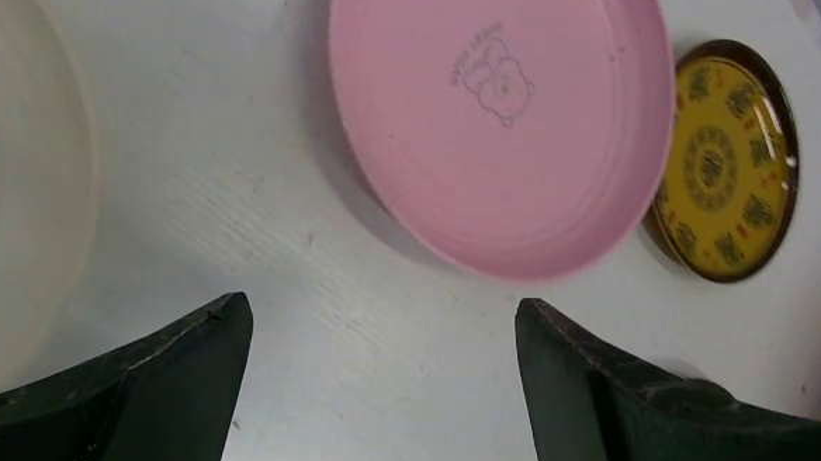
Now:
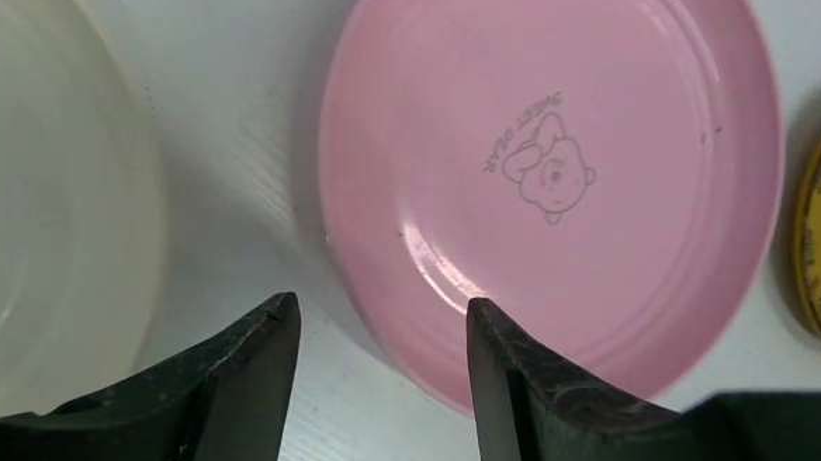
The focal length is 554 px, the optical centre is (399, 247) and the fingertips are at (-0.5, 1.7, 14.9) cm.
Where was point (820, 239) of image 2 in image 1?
[671, 179]
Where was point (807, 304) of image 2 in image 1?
[666, 233]
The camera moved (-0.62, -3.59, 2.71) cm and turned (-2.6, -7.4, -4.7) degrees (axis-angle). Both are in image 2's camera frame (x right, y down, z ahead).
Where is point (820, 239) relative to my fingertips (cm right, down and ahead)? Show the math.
Same point in image 1: (671, 179)
Lens distortion: small
Corrected for the turn = (671, 179) rotated by (2.6, 7.4, 4.7) degrees = (775, 175)
Parallax in y = 175 - 239 = -64 px
Pixels from centre = 175 - 247 = -72 px
Depth = (focal length * move down - pixels from centre * move ahead) / parallax = (554 * (-3.59) - (-72) * 2.71) / (-64) = (-1988.86 - (-195.12)) / (-64) = -1793.74 / (-64) = 28.0 cm
Right of the camera ~ 21.6 cm
Down from the camera ~ -0.4 cm
From the fingertips = (right, down, depth) - fingertips = (21.6, -0.4, 28.0) - (-0.5, 1.7, 14.9) = (22.1, -2.1, 13.1) cm
Between the fingers? no
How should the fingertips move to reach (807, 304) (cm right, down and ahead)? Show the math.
Same point in image 1: (666, 233)
Lens distortion: small
Corrected for the turn = (666, 233) rotated by (2.6, 7.4, 4.7) degrees = (762, 233)
Parallax in y = 233 - 304 = -71 px
Pixels from centre = 233 - 247 = -14 px
Depth = (focal length * move down - pixels from centre * move ahead) / parallax = (554 * (-3.59) - (-14) * 2.71) / (-71) = (-1988.86 - (-37.94)) / (-71) = -1950.92 / (-71) = 27.5 cm
Right of the camera ~ 20.5 cm
Down from the camera ~ 2.9 cm
From the fingertips = (right, down, depth) - fingertips = (20.5, 2.9, 27.5) - (-0.5, 1.7, 14.9) = (21.0, 1.2, 12.6) cm
Between the fingers? no
